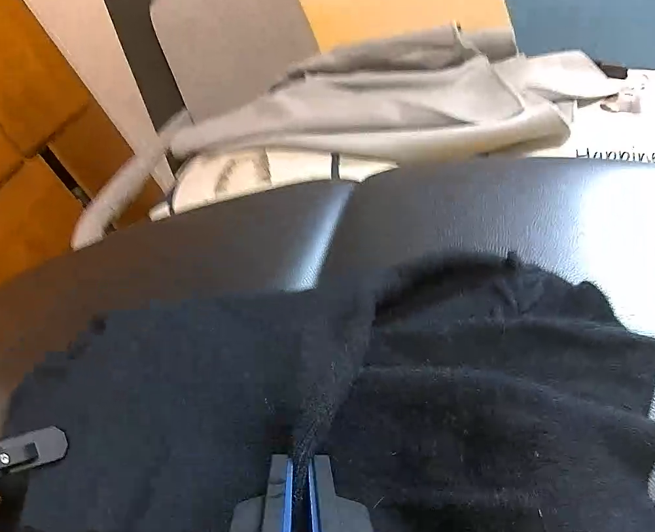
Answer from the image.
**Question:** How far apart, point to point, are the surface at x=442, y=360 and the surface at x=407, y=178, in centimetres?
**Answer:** ~20.0 centimetres

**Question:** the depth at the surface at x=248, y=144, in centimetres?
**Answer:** ~69.8 centimetres

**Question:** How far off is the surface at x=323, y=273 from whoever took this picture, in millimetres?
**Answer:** ~263 millimetres

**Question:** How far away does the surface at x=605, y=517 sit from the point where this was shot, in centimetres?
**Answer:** ~8.1 centimetres

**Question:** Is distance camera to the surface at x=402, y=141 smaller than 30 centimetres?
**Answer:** no

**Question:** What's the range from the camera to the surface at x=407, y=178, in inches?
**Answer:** ~12.4 inches

